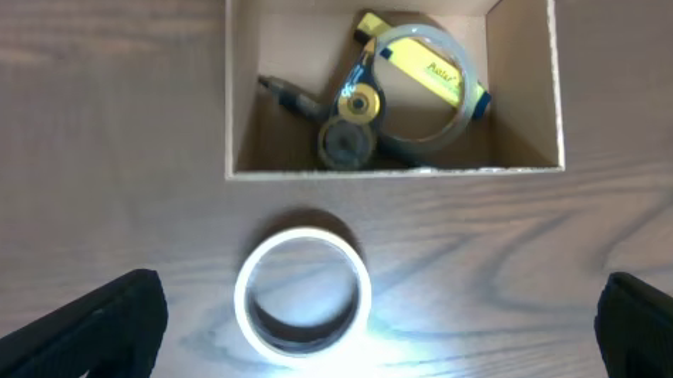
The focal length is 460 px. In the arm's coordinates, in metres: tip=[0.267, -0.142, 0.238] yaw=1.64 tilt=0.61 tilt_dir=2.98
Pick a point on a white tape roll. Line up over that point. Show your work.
White tape roll: at (291, 346)
Going straight down, the gripper lands at: (322, 223)
Error right in the picture ≈ -0.020 m
Error up in the picture ≈ -0.085 m
Picture right, in the arm's axes = (cos(yaw), sin(yaw)) = (cos(1.64), sin(1.64)) = (-0.069, 0.998)
Picture up, in the arm's axes = (-sin(yaw), cos(yaw)) = (-0.998, -0.069)
Move = error right × picture right + error up × picture up = -0.020 × (-0.069, 0.998) + (-0.085) × (-0.998, -0.069) = (0.086, -0.014) m
New position = tip + move = (0.267, -0.142) + (0.086, -0.014) = (0.353, -0.156) m
Length of the move = √(0.086² + (-0.014)²) = 0.087 m
Lined up to begin with (within 0.02 m)? 0.087 ≥ 0.02, so no
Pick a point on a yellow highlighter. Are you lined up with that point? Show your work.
Yellow highlighter: at (413, 57)
Going straight down, the gripper lands at: (322, 223)
Error right in the picture ≈ 0.065 m
Error up in the picture ≈ 0.125 m
Picture right, in the arm's axes = (cos(yaw), sin(yaw)) = (cos(1.64), sin(1.64)) = (-0.069, 0.998)
Picture up, in the arm's axes = (-sin(yaw), cos(yaw)) = (-0.998, -0.069)
Move = error right × picture right + error up × picture up = 0.065 × (-0.069, 0.998) + 0.125 × (-0.998, -0.069) = (-0.129, 0.056) m
New position = tip + move = (0.267, -0.142) + (-0.129, 0.056) = (0.138, -0.086) m
Length of the move = √((-0.129)² + 0.056²) = 0.141 m
Lined up (within 0.02 m)? 0.141 ≥ 0.02, so no
